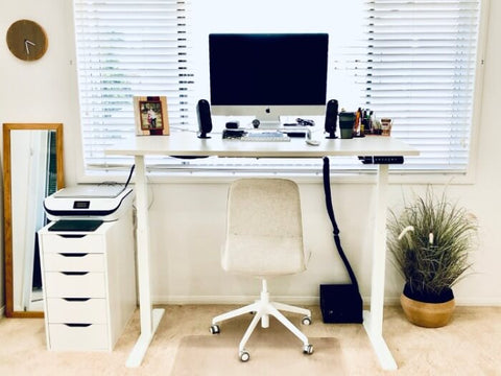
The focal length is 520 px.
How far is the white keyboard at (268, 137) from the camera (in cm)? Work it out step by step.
Opposite edges: (240, 138), (290, 138)
Physical size ≈ 24.4 cm
Size in the image = 290 - 240 = 50 px
Depth = focal length × physical size / size in the image = 520 × 24.4 / 50 = 253.8 cm
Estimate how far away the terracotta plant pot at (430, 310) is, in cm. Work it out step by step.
Opposite edges: (400, 305), (454, 310)
Physical size ≈ 29.6 cm
Size in the image = √((454 - 400)² + (310 - 305)²) = 54 px
Depth = focal length × physical size / size in the image = 520 × 29.6 / 54 = 285.0 cm
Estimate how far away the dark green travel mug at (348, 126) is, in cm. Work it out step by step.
Opposite edges: (347, 111), (347, 138)
Physical size ≈ 13.5 cm
Size in the image = 138 - 111 = 27 px
Depth = focal length × physical size / size in the image = 520 × 13.5 / 27 = 260.0 cm
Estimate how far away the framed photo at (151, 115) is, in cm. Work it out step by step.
Opposite edges: (151, 96), (151, 135)
Physical size ≈ 21.0 cm
Size in the image = 135 - 96 = 39 px
Depth = focal length × physical size / size in the image = 520 × 21.0 / 39 = 280.0 cm
